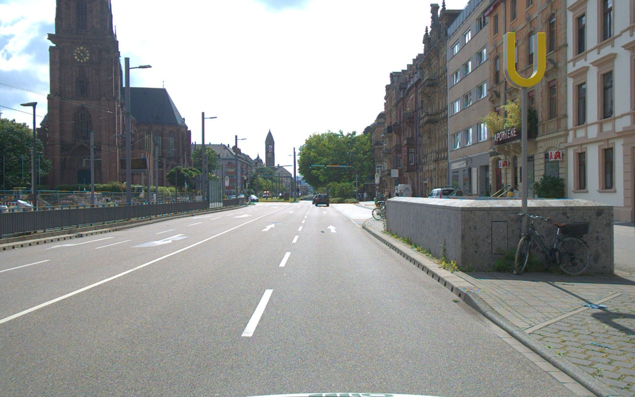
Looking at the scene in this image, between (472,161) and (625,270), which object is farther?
(472,161)

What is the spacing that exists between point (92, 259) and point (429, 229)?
856 cm

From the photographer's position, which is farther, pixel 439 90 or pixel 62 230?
pixel 439 90

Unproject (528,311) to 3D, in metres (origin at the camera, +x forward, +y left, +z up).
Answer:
(7.00, -2.70, -1.45)

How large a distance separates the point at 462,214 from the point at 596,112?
20.0 metres

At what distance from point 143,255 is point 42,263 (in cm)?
234

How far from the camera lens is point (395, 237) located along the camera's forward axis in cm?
1837

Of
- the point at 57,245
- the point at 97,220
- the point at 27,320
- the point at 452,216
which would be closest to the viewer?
the point at 27,320

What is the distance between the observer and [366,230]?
954 inches

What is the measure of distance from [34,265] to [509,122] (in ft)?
99.5

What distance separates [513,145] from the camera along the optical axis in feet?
118

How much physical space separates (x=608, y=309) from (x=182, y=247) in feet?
38.8

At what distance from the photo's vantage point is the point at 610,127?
84.3 feet

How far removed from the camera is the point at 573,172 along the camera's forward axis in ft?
96.1

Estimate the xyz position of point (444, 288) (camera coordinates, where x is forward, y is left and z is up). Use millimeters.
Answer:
(9035, -2057, -1506)

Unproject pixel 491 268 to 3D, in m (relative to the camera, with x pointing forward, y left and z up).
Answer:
(10.44, -3.29, -1.36)

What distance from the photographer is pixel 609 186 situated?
26.0 m

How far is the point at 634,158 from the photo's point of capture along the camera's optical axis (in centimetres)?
2346

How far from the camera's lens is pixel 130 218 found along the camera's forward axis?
2963 centimetres

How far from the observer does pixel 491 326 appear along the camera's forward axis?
21.4 feet

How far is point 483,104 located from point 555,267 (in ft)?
118

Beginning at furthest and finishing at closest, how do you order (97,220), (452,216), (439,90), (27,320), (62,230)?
(439,90) > (97,220) > (62,230) > (452,216) > (27,320)

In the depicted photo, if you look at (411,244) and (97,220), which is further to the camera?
(97,220)
